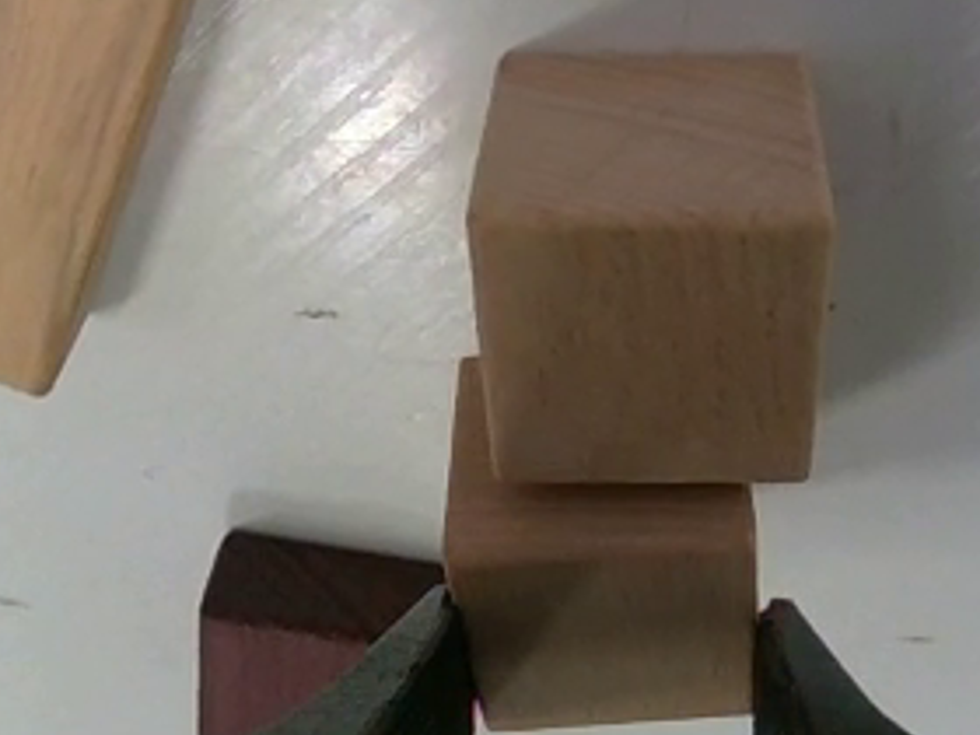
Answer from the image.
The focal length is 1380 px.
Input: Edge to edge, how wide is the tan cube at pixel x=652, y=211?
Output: around 2.9 centimeters
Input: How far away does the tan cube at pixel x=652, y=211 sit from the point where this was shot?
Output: around 11.1 centimeters
